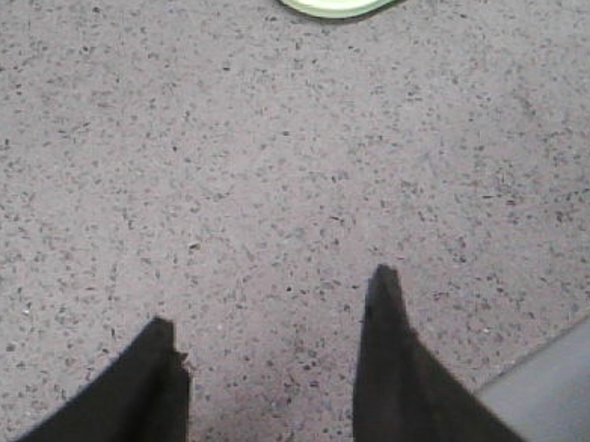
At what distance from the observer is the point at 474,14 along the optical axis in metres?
0.331

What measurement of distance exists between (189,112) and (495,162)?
0.414ft

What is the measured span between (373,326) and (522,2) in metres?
0.254

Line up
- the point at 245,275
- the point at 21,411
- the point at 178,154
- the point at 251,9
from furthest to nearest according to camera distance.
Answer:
the point at 251,9
the point at 178,154
the point at 245,275
the point at 21,411

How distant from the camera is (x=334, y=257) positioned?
0.917ft

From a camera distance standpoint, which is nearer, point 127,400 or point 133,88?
point 127,400

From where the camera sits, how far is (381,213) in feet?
0.944

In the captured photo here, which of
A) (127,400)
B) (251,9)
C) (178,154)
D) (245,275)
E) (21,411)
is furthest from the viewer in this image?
(251,9)

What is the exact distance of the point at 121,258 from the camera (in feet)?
0.903

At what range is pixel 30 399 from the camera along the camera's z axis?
9.94 inches

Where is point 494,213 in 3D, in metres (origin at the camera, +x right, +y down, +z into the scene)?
(0.078, -0.003, 0.290)

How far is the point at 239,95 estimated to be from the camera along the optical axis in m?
0.307

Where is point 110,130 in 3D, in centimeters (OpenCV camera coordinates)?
(-7.4, -3.7, 29.8)

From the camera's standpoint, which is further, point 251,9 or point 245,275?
point 251,9

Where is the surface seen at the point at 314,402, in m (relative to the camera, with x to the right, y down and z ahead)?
(0.007, 0.062, 0.257)

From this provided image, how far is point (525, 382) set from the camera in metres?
0.263

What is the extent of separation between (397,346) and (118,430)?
1.79 inches

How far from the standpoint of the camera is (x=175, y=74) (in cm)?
31.0

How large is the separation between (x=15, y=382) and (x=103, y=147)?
3.76 inches

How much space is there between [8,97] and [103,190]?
0.196ft

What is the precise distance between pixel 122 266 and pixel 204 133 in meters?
0.064

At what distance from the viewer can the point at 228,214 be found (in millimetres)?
285
